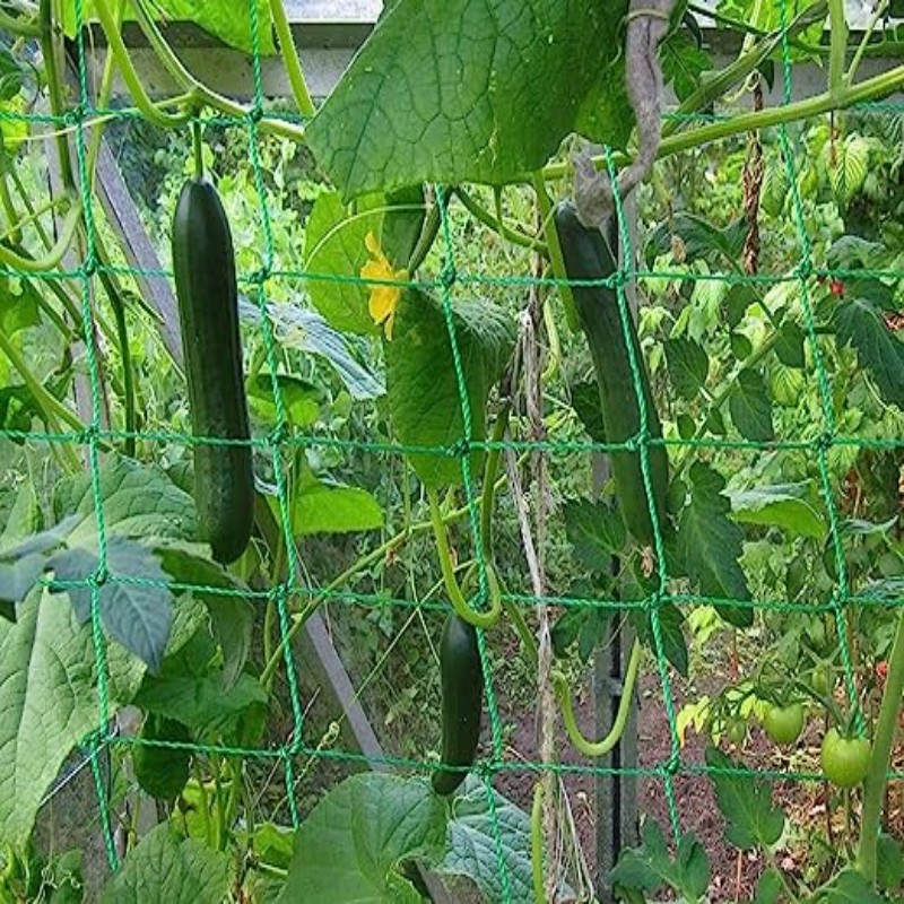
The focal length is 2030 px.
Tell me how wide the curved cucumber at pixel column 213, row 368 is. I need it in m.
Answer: 0.04
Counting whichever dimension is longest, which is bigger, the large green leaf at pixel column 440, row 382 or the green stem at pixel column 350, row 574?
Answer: green stem
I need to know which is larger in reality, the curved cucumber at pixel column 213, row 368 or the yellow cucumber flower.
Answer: curved cucumber
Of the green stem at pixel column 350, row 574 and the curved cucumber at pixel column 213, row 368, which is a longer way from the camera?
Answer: green stem
